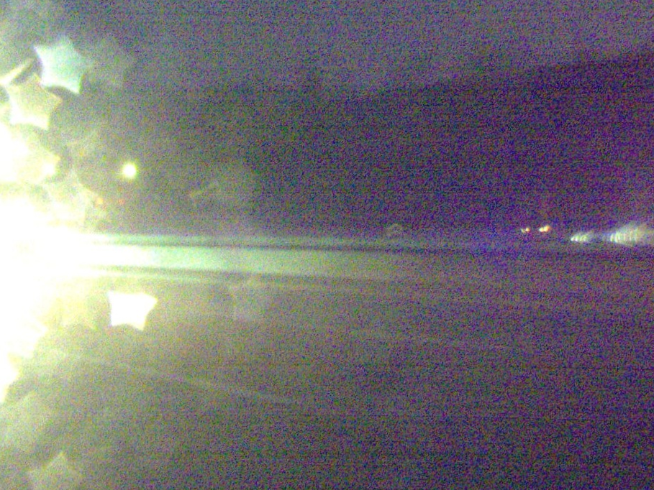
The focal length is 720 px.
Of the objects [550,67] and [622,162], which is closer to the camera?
[622,162]

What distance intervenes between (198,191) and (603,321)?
5520 centimetres

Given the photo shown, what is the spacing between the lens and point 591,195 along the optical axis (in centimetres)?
4140

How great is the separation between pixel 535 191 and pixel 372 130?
50.8 feet

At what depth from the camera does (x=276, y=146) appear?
56.0 metres

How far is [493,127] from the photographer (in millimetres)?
51858

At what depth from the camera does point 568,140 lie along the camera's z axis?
147ft

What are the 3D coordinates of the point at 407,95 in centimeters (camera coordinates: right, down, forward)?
(612, -1127, 5582)

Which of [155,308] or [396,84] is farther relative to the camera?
[396,84]

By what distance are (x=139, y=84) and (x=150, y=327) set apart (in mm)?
8756

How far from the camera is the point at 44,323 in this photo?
35.9 ft

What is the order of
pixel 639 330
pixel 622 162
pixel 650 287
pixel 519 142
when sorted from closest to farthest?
pixel 639 330 < pixel 650 287 < pixel 622 162 < pixel 519 142

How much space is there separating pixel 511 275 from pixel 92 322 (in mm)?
8034

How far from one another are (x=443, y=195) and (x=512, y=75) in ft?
34.5

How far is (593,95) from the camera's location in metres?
43.4

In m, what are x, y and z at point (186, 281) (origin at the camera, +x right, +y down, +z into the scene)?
(-3.99, 1.00, 20.08)

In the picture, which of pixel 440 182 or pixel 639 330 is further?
pixel 440 182

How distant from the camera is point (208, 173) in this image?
66606 mm

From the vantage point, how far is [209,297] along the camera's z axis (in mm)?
15551

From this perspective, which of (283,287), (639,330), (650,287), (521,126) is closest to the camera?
(639,330)

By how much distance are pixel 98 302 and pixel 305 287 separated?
5.24 m

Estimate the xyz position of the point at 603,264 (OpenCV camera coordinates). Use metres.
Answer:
(4.97, 0.33, 13.40)

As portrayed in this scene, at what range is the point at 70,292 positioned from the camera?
1657cm
